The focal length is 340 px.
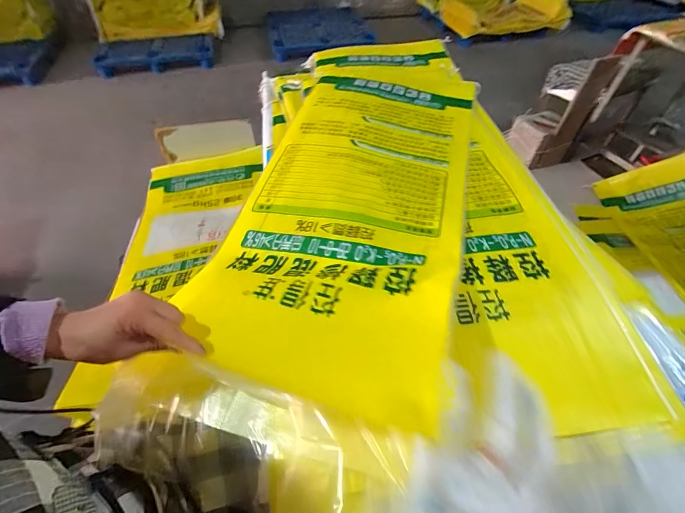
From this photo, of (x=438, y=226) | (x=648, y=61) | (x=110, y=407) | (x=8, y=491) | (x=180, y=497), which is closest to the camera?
(x=8, y=491)

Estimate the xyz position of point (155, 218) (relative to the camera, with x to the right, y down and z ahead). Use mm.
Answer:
(-555, -112, 998)

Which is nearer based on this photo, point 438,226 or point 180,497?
point 180,497

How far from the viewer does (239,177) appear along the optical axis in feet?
3.652

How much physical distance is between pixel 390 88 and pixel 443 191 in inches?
14.87

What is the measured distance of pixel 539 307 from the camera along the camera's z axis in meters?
0.451

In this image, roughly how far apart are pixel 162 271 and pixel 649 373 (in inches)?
35.21

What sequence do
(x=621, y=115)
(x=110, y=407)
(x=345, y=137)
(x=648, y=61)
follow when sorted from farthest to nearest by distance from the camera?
1. (x=621, y=115)
2. (x=648, y=61)
3. (x=345, y=137)
4. (x=110, y=407)

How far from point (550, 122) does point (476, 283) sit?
4.619 ft

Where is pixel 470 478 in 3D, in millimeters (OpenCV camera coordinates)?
(80, 138, 209)

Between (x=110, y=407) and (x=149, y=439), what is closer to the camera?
(x=110, y=407)

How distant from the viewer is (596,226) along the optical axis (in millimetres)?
1382

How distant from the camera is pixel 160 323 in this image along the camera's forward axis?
0.353m

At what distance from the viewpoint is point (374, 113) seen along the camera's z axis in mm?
745

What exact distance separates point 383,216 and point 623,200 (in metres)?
1.466

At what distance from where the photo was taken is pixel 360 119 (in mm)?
724

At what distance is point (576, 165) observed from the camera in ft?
5.210

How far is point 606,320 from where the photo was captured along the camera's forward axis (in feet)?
1.475

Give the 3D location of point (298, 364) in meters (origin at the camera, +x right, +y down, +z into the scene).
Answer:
(-0.048, 0.119, 0.368)

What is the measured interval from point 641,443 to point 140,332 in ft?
1.786

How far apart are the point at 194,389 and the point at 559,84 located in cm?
203.1

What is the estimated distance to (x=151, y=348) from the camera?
35.9cm

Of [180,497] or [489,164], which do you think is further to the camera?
[489,164]
